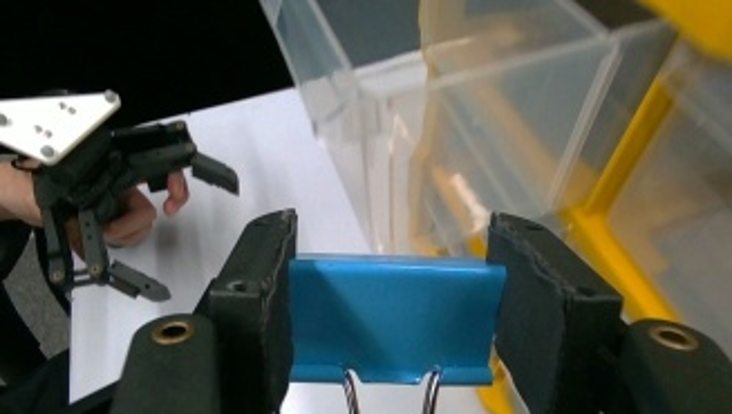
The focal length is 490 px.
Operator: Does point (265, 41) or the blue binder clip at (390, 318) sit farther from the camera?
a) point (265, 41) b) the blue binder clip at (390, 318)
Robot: a) point (265, 41)
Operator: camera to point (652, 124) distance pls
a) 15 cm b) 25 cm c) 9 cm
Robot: a) 15 cm
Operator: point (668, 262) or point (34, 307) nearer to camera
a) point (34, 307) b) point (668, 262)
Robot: b) point (668, 262)
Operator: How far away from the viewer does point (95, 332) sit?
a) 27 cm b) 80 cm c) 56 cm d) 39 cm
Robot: d) 39 cm
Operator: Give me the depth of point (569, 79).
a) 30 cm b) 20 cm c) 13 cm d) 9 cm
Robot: c) 13 cm
